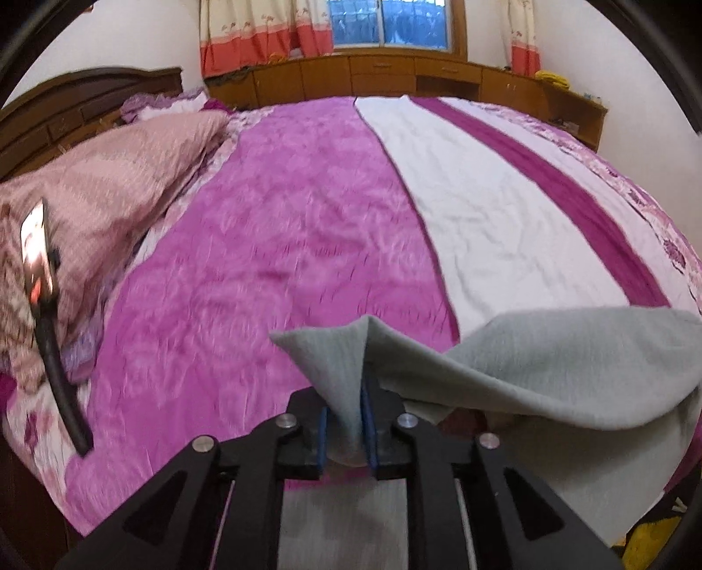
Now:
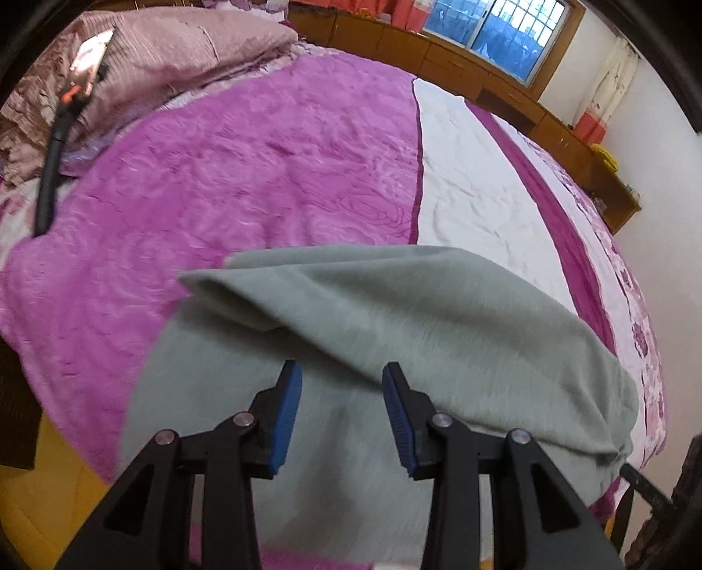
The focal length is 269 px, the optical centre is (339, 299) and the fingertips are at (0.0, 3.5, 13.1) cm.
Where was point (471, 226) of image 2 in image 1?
[497, 263]
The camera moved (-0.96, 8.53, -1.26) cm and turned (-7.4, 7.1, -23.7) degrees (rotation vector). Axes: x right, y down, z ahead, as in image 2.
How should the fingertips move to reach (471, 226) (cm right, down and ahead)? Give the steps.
Same point in image 1: (497, 263)
Lens distortion: too large to triangulate
Estimated depth ≈ 29.6 cm
Right of the camera ≈ 16.5 cm
Down from the camera ≈ -9.1 cm
Offset = (right, down, depth) - fingertips = (16.5, -9.1, 29.6) - (0.0, 3.5, 13.1) = (16.5, -12.6, 16.5) cm
Between the fingers? no
